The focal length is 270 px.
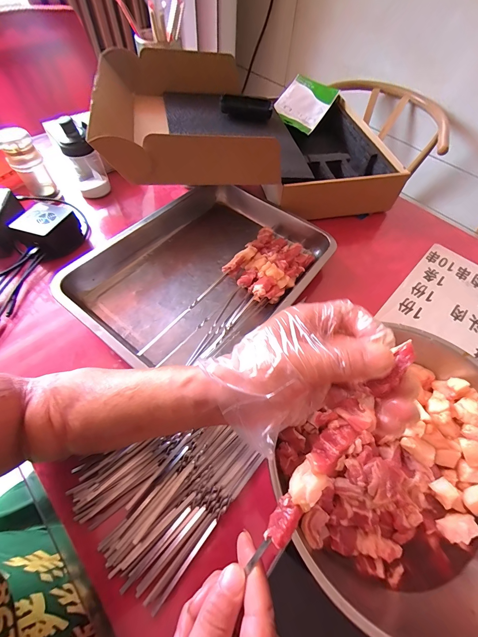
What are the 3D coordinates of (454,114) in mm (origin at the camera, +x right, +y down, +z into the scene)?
(826, -781, 1052)

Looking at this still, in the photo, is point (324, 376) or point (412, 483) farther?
point (412, 483)

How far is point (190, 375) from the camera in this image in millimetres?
222

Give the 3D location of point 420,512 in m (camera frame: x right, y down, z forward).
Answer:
(0.183, 0.196, 0.278)

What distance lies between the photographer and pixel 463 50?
0.966 meters

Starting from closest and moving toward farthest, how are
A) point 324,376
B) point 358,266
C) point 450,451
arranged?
point 324,376, point 450,451, point 358,266

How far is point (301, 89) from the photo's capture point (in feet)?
2.204

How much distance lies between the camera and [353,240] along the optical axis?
54.5 cm

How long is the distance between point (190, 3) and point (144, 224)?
41.19 inches

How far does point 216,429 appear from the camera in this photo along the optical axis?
34.6cm

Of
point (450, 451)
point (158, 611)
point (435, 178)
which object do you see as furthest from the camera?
point (435, 178)

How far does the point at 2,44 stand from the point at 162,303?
27.87 inches

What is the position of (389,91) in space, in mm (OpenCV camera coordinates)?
(594, -896, 1086)

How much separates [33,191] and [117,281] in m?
0.312

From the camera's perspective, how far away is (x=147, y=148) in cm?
37.8

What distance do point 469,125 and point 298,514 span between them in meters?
1.465

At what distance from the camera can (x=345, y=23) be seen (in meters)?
1.102

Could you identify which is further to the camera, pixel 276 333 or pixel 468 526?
pixel 468 526

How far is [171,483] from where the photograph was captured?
0.313 meters

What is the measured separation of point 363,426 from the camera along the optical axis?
0.183m

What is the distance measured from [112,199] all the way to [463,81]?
1.316m

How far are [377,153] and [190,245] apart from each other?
17.28 inches
